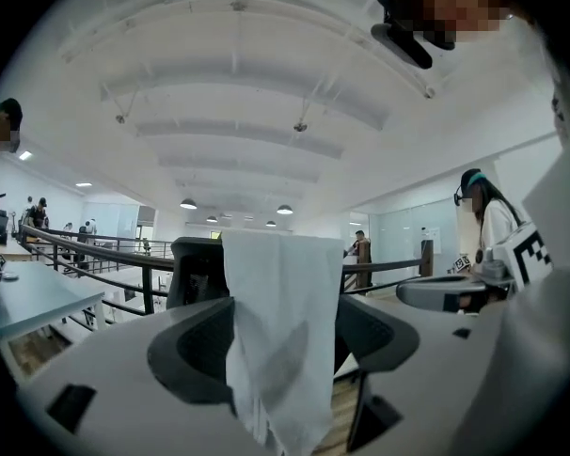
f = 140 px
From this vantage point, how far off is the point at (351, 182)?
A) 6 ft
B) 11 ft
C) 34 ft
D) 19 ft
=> B) 11 ft
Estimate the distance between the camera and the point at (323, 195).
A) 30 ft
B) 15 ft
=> B) 15 ft
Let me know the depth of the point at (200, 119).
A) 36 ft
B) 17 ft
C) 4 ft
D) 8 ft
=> D) 8 ft
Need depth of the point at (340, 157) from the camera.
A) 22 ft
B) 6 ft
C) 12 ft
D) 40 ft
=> C) 12 ft
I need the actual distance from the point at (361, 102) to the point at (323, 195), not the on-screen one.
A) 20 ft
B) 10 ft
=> B) 10 ft
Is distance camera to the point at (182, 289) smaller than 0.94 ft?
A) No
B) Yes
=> B) Yes
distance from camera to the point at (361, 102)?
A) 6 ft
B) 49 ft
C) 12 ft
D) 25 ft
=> A) 6 ft
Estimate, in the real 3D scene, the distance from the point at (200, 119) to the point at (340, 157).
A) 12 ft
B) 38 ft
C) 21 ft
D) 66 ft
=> A) 12 ft
